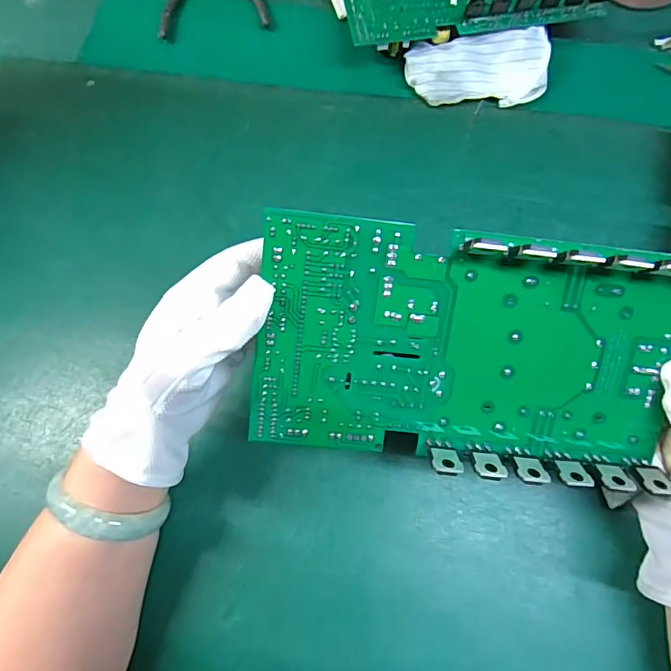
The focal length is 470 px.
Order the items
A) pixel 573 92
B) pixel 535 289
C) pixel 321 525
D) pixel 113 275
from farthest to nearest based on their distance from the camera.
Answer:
pixel 573 92 → pixel 113 275 → pixel 321 525 → pixel 535 289

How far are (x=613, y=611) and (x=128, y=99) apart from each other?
1.860ft

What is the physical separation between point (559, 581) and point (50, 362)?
15.90 inches

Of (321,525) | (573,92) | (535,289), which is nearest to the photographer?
(535,289)

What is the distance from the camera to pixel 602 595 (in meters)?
0.313

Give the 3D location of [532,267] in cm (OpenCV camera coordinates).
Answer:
(10.2, -3.5, 24.3)

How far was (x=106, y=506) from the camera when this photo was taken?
0.863 feet

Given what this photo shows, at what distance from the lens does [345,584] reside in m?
0.319

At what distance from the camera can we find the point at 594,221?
39.4cm

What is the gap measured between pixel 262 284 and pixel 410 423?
112 mm

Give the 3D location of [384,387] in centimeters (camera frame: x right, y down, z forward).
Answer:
(2.7, 2.8, 25.7)

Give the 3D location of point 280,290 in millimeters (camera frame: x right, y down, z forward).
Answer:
(-28, -23, 240)

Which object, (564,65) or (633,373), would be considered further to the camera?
(564,65)

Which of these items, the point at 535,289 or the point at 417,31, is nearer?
the point at 535,289

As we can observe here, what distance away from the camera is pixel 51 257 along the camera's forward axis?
1.295 ft

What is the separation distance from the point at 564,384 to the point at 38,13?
23.72 inches

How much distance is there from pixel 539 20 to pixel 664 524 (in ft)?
1.368

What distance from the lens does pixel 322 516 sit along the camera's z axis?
33.2cm

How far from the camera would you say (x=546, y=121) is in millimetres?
427

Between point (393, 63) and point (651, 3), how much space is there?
0.253 m

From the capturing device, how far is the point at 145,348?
0.805 feet

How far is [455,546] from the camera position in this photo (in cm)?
32.4

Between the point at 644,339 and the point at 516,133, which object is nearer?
the point at 644,339
